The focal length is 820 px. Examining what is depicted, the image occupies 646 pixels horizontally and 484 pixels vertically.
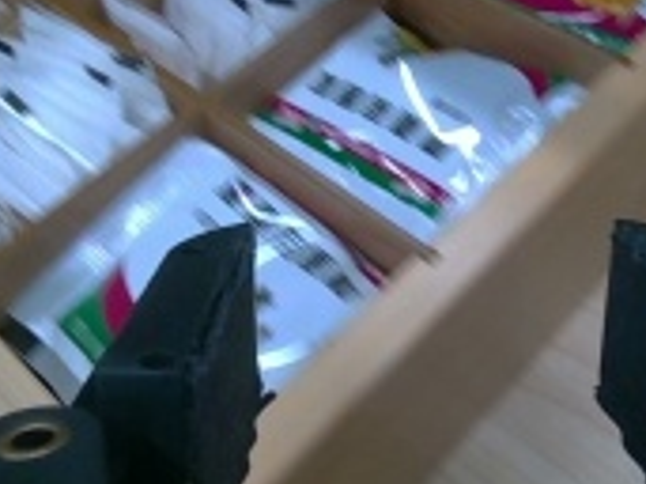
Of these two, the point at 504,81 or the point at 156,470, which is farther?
the point at 504,81

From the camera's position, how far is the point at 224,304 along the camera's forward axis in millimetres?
84

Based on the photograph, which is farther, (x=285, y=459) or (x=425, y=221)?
(x=425, y=221)

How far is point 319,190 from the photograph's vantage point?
0.579 ft

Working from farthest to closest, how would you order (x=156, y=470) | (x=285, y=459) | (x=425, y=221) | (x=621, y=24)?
1. (x=621, y=24)
2. (x=425, y=221)
3. (x=285, y=459)
4. (x=156, y=470)

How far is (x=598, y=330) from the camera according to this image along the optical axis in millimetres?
226

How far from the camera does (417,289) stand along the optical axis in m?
0.15

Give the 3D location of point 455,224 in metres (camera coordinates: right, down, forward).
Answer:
(0.026, -0.003, 0.160)

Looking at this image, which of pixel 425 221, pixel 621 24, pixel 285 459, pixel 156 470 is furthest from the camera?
pixel 621 24

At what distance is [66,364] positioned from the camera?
172 millimetres

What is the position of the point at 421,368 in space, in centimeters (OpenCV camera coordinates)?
(1.9, 2.5, 15.9)

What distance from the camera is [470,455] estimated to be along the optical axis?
210 millimetres

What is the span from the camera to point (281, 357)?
156mm

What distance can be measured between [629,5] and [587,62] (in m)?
0.02

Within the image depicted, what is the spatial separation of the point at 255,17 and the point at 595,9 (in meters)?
0.09

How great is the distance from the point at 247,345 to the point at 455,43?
0.476ft

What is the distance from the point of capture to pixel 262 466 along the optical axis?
139mm

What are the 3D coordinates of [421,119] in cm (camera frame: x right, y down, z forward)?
(2.3, -2.8, 18.8)

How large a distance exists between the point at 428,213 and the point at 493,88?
0.04 meters

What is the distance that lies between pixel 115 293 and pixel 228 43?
74mm

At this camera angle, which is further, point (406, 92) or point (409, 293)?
point (406, 92)

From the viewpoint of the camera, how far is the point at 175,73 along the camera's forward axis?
0.702ft

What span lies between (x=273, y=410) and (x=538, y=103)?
3.74 inches
